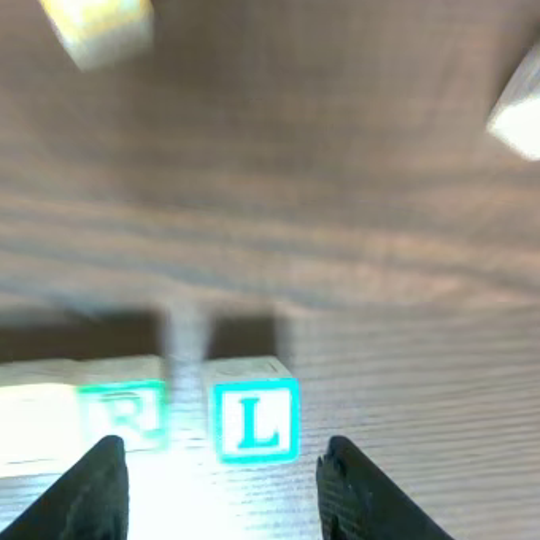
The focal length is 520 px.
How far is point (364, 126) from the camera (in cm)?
20.2
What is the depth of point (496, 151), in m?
0.211
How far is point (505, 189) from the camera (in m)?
0.214
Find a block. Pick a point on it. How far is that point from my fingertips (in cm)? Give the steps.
Where the fingertips would meet: at (214, 465), depth ≈ 9.5 cm
Block: at (253, 386), depth ≈ 17.6 cm
Ahead = object depth − fingertip depth = 17.6 − 9.5 = 8.1 cm
Right of the fingertips ≈ 1.2 cm
Down from the fingertips ≈ 0.2 cm
Distance = √(ahead² + right² + down²) = √(8.1² + 1.2² + 0.2²) = 8.2 cm
